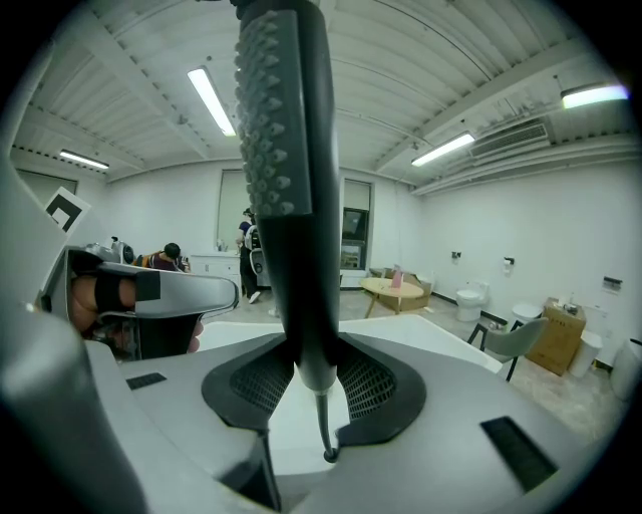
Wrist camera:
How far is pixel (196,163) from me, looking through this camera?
approximately 92.6 in
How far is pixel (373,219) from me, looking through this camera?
approximately 124.3 in
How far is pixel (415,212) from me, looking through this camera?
approximately 130.6 in
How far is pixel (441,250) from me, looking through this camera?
approximately 111.0 in
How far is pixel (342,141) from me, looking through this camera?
approximately 87.0 in
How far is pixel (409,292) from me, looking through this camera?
approximately 43.1 in
